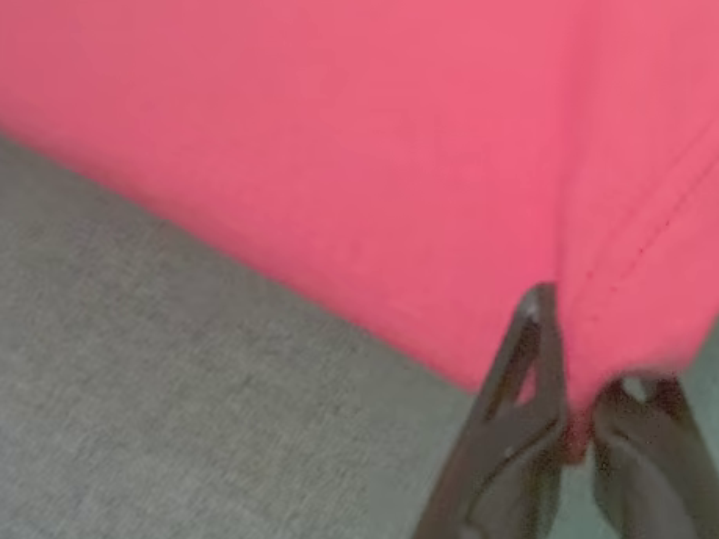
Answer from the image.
Question: So how far away from us is the surface at (187,58) in this picture? Tell me briefly.
Answer: 18.7 cm.

Question: So how far away from us is the surface at (336,495) in this picture? Tell me briefly.
Answer: 17.6 cm.

Question: So how far away from us is the surface at (491,215) in this picture? Tell me briefly.
Answer: 15.0 cm.

Question: So how far away from us is the surface at (224,93) in this picture? Tell me briefly.
Answer: 18.0 cm.

Question: So how far away from us is the surface at (397,510) in this picture? Tell me briefly.
Answer: 17.0 cm.

Question: So how far away from us is the surface at (437,104) in this picture? Tell me briefly.
Answer: 17.0 cm.

Question: Estimate the distance from the camera to the surface at (329,148). Tell me briefly.
Answer: Somewhere near 16.8 cm.

Question: Please determine how far apart the surface at (397,510) and the surface at (224,93) are. Tell me briefly.
Answer: Somewhere around 9.8 cm.

